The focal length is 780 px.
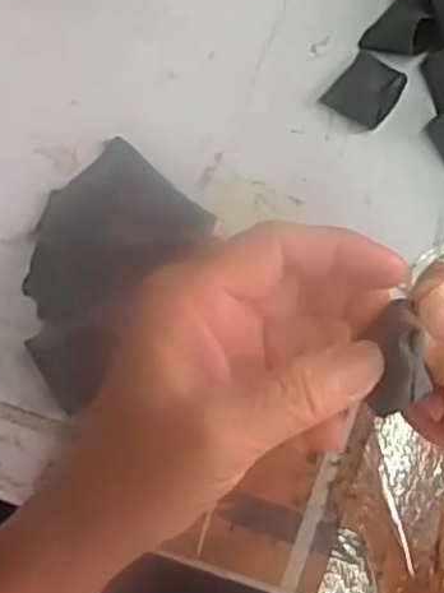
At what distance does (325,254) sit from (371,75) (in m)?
0.29

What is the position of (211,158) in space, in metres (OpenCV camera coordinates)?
(-0.006, -0.084, 0.497)

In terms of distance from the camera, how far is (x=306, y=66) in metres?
0.51

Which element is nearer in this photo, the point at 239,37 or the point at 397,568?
the point at 397,568

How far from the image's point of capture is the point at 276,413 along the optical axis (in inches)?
8.40

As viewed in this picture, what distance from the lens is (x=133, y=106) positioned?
1.650 feet

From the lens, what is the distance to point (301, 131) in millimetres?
502

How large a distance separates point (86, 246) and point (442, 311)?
0.916 feet

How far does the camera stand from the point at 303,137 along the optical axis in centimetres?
50.1

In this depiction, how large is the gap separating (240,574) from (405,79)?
31.4cm

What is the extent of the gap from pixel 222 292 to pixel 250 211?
0.27 m

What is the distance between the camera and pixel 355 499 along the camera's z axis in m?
0.43

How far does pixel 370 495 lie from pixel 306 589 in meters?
0.07

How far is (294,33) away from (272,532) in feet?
1.02

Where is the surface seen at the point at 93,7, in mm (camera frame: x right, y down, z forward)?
(-79, -178, 516)

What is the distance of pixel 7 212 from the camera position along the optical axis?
48.5 cm

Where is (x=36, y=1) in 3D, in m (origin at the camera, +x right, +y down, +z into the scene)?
(-0.115, -0.181, 0.517)

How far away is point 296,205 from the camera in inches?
19.31

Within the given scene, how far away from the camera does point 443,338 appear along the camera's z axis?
237 mm

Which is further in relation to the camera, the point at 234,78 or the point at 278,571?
the point at 234,78

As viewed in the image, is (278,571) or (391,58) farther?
(391,58)
